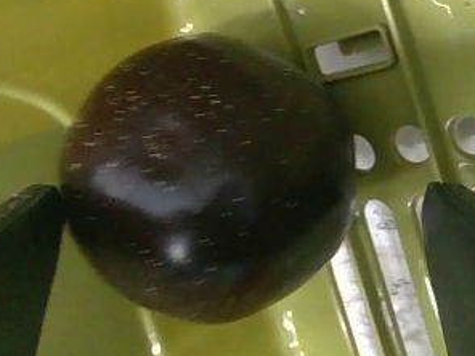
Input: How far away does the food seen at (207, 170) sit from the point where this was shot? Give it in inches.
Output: I'd estimate 5.2 in.
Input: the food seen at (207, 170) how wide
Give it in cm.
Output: It measures about 6.0 cm.
